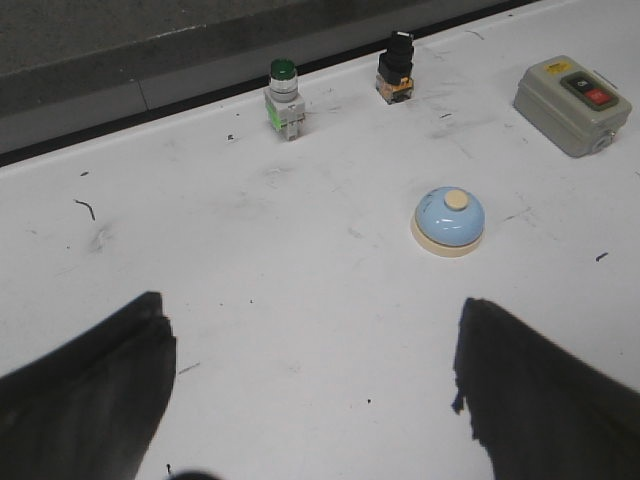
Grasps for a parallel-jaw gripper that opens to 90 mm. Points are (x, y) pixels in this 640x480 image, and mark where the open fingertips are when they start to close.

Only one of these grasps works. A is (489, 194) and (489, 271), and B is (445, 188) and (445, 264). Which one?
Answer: B

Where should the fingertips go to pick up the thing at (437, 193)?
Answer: [[399, 214], [493, 223]]

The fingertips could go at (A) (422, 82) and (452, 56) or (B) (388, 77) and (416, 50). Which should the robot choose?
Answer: B

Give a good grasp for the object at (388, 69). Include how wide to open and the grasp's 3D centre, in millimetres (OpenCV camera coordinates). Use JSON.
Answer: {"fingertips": [[362, 55], [430, 68]], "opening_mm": 72, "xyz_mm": [79, -163, 516]}

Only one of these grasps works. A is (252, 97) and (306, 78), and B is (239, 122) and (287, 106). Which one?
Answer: A

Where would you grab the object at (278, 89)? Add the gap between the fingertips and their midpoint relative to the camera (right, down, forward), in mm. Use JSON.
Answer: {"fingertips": [[257, 92], [309, 90]], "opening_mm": 49, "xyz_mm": [-36, -121, 473]}

